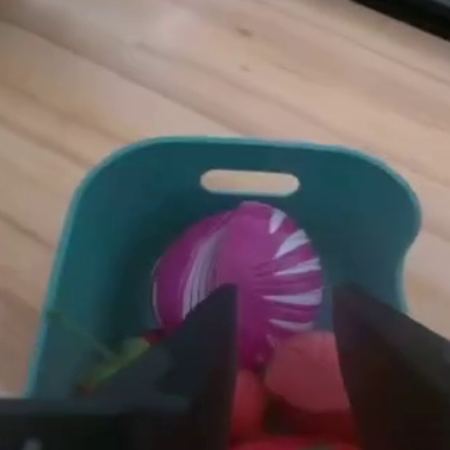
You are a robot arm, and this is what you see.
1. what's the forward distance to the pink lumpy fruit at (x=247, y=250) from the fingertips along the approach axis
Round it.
3 cm
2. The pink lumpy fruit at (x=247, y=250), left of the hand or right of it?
Left
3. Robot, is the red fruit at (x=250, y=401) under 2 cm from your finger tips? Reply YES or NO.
NO
